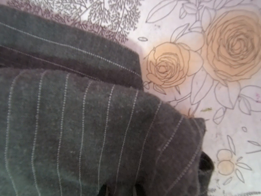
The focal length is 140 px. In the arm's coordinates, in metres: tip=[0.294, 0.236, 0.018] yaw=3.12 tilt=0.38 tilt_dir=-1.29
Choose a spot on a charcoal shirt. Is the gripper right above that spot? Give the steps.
Charcoal shirt: pixel (53, 133)
Going straight down, the gripper lands at: (119, 194)
Gap right in the picture ≈ -0.035 m
Gap up in the picture ≈ 0.042 m
Picture right, in the arm's axes = (cos(yaw), sin(yaw)) = (cos(3.12), sin(3.12)) = (-1.000, 0.022)
Picture up, in the arm's axes = (-sin(yaw), cos(yaw)) = (-0.022, -1.000)
Move = gap right × picture right + gap up × picture up = -0.035 × (-1.000, 0.022) + 0.042 × (-0.022, -1.000) = (0.034, -0.043) m
Target = tip + move = (0.294, 0.236) + (0.034, -0.043) = (0.328, 0.193) m
Distance to move = √(0.034² + (-0.043)²) = 0.055 m
Lined up (within 0.02 m)? 0.055 ≥ 0.02, so no
